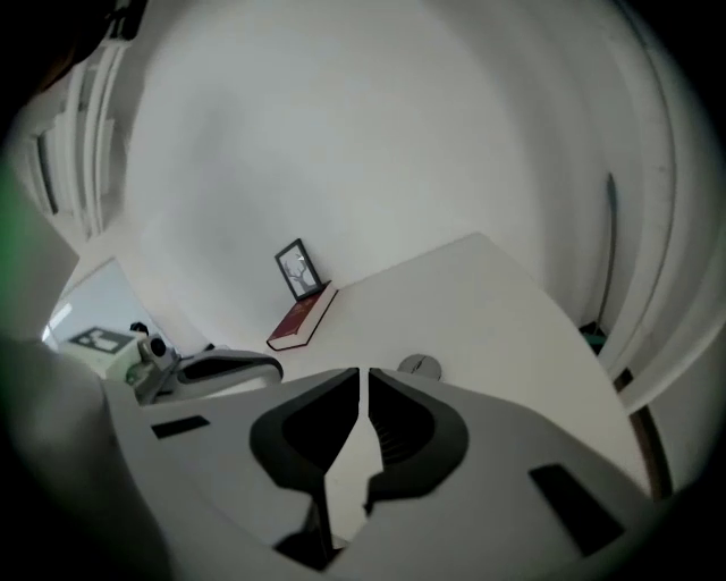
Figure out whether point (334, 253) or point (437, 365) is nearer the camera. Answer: Point (437, 365), by the look of it.
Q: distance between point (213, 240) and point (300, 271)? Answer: 20.6 inches or so.
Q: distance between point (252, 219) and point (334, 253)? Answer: Around 13.9 inches.
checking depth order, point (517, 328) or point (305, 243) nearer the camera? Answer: The closer one is point (517, 328).
